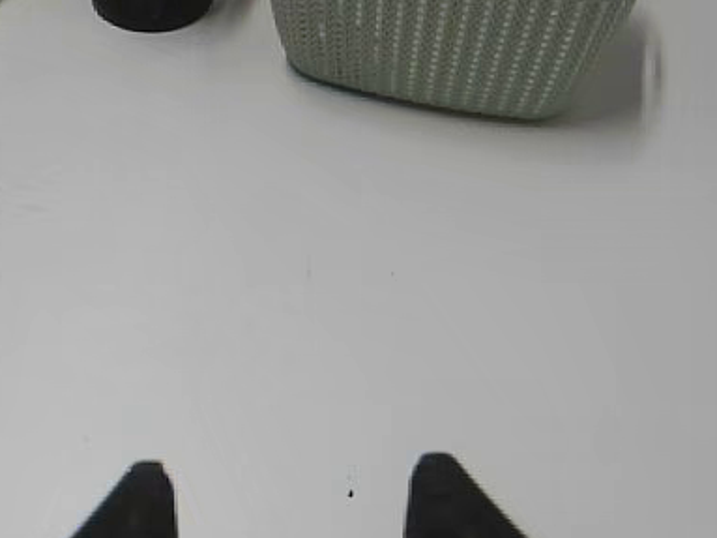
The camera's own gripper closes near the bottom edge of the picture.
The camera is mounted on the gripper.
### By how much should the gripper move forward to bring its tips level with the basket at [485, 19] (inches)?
Approximately 14.8 inches.

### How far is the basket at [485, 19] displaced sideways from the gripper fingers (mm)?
Around 100 millimetres to the right.

